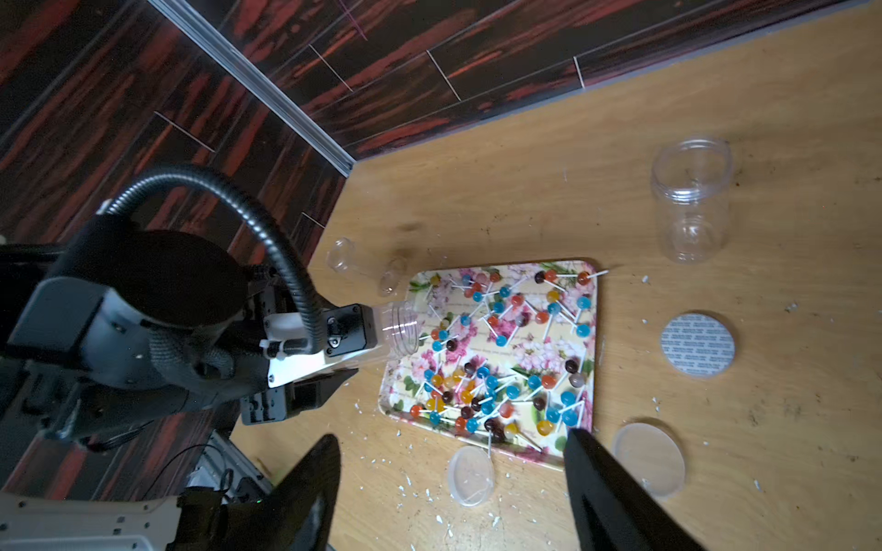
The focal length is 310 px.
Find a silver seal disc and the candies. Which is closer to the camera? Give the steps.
Silver seal disc: pixel (698, 344), depth ≈ 27.9 cm
Candies: pixel (483, 372), depth ≈ 38.3 cm
Comparison: 27.9 < 38.3
Answer: silver seal disc
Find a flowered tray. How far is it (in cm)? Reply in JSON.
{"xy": [589, 333], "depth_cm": 33.9}
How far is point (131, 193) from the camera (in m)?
0.144
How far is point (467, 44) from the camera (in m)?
0.519
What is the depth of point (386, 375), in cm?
47.0
